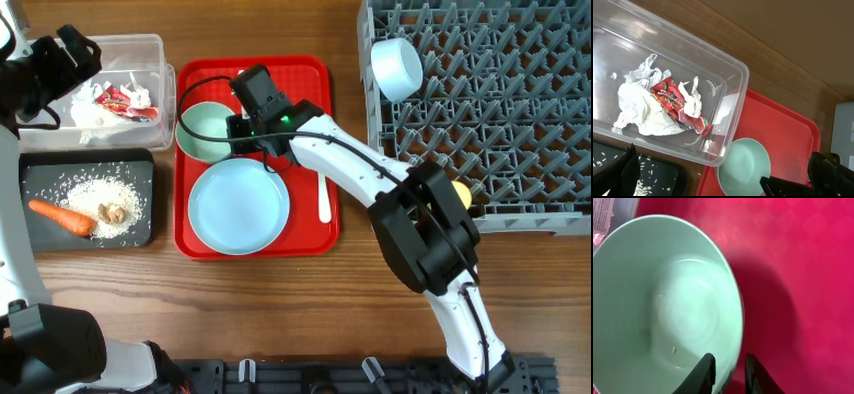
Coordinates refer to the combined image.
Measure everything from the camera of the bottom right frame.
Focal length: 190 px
How much more remote from the camera is the bowl at 656,300 than the surface at 826,381 (cm)? Digits only.
4.5
depth check: the surface at 738,223 beyond the surface at 814,283? (Y/N)
Y.
How far from the surface at 665,245 is the bowl at 656,300 (cm)? Digits only.
5.1
Distance of the surface at 745,219 from the lens (cm)? Digits only.
13.9
Need the closer of the surface at 665,245 and the surface at 616,209 to the camera.
surface at 665,245
What's the camera's distance to the surface at 644,387 (cm)? Digits only.
14.0
